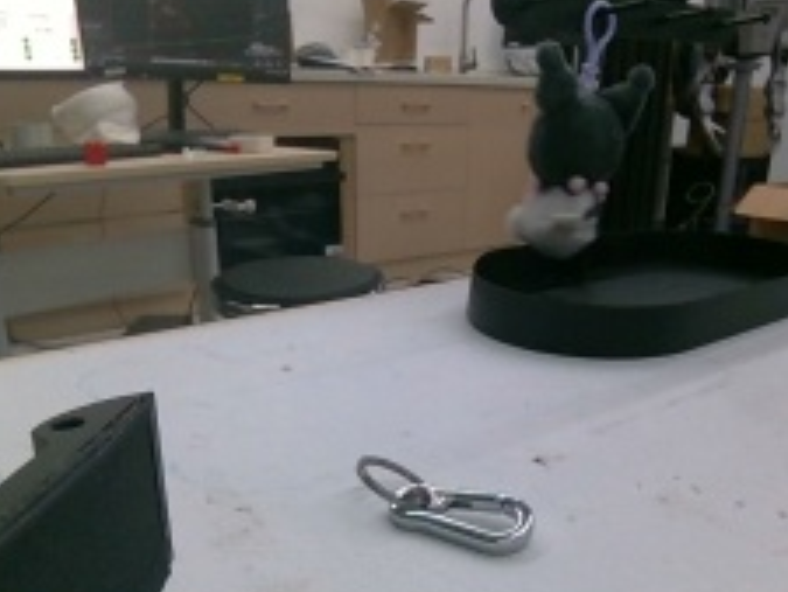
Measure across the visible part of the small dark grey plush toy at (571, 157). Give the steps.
Actual span ≈ 10.9 cm
Edge pixels: (546, 255), (589, 89)
Span in pixels = √((589 - 546)² + (255 - 89)²) = 171 px
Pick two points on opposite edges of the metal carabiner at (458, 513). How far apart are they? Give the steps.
Actual span ≈ 5.9 cm
Edge pixels: (369, 486), (530, 535)
Span in pixels = √((530 - 369)² + (535 - 486)²) = 168 px
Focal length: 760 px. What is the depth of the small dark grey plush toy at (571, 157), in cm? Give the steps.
Depth = focal length · actual span / span in pixels = 760 · 10.9 / 171 = 48.4 cm
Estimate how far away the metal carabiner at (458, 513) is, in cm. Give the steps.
Depth = focal length · actual span / span in pixels = 760 · 5.9 / 168 = 26.7 cm
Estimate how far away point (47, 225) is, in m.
1.958
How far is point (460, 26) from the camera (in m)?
3.250
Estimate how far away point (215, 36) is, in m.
1.806
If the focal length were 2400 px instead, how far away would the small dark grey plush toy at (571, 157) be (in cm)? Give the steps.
Depth = focal length · actual span / span in pixels = 2400 · 10.9 / 171 = 153.0 cm
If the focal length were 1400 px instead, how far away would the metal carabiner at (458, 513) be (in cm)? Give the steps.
Depth = focal length · actual span / span in pixels = 1400 · 5.9 / 168 = 49.2 cm
